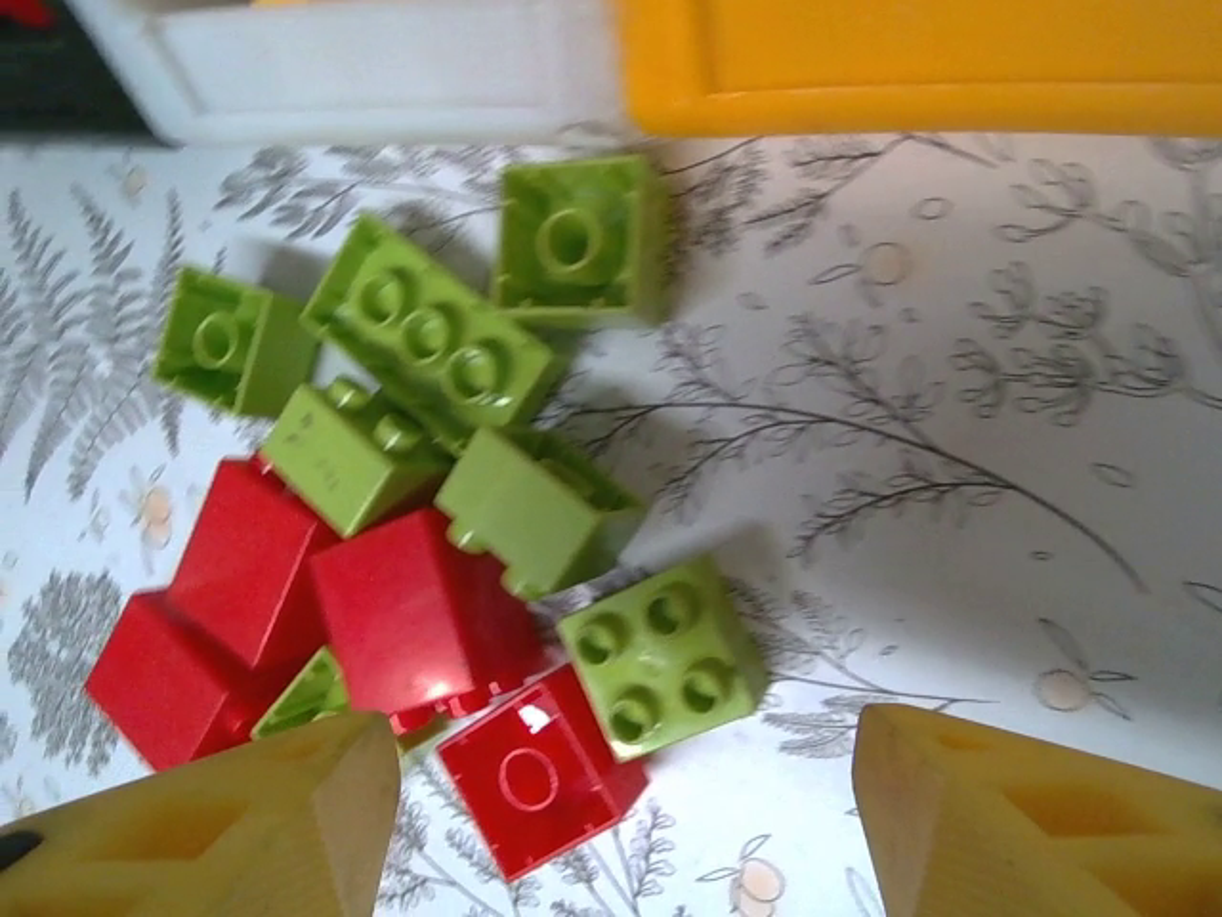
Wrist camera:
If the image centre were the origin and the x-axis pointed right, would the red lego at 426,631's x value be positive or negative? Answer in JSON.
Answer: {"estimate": "negative"}
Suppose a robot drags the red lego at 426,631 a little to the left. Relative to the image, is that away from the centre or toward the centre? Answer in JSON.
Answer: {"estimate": "away from the centre"}
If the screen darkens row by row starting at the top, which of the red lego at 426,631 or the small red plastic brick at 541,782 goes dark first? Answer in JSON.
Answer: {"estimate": "the red lego"}
